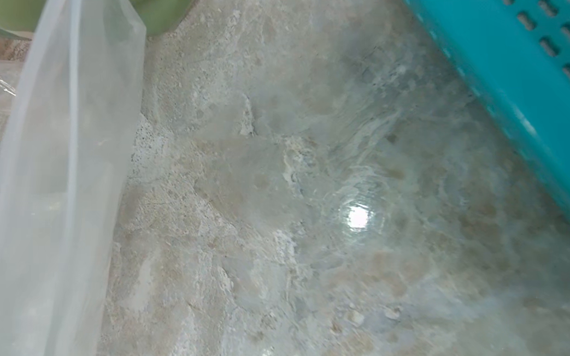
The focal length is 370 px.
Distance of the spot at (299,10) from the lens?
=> 9.4 in
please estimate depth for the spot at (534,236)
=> 7.7 in
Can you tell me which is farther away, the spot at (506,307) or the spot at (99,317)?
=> the spot at (99,317)
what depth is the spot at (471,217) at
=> 7.9 in
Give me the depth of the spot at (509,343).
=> 7.5 in
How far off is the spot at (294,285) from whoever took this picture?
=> 8.2 in
